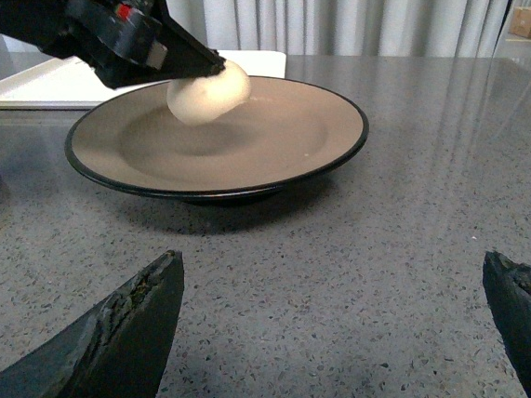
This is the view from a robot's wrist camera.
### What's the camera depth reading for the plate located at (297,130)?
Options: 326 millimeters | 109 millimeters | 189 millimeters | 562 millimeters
326 millimeters

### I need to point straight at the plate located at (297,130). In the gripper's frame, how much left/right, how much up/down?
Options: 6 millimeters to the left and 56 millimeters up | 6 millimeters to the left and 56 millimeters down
6 millimeters to the left and 56 millimeters down

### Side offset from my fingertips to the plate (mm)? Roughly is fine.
6 millimeters to the left.

